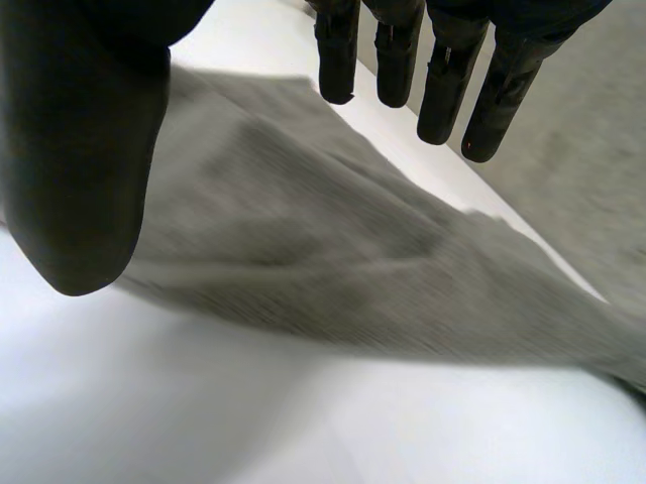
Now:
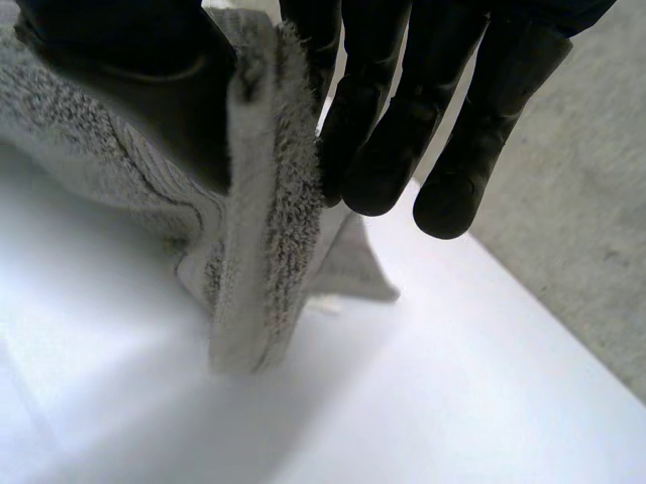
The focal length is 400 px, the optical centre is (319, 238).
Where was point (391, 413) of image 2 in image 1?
out of view
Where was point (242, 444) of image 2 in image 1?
out of view
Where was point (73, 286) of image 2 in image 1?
[382, 408]
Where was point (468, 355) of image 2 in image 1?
out of view
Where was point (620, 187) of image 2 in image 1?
out of view
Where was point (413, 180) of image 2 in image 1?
[565, 262]
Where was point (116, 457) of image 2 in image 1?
out of view
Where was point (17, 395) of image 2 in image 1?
out of view
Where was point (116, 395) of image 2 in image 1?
out of view
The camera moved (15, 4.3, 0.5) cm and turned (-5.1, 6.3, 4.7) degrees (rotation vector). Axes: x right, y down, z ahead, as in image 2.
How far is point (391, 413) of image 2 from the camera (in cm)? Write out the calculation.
In image 1: out of view, so can't triangulate
Estimated depth ≈ 27.1 cm
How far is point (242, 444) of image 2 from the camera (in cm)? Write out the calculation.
In image 1: out of view, so can't triangulate
Estimated depth ≈ 20.4 cm
